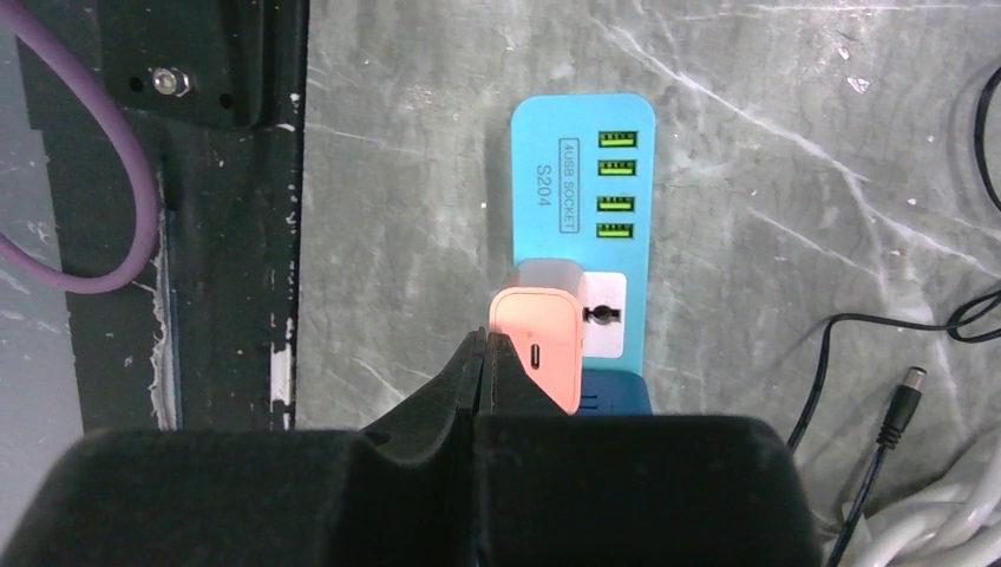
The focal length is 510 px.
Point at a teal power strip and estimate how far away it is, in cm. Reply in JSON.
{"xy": [582, 135], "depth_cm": 17.5}
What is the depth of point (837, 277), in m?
0.205
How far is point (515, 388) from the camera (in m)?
0.099
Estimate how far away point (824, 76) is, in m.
0.185
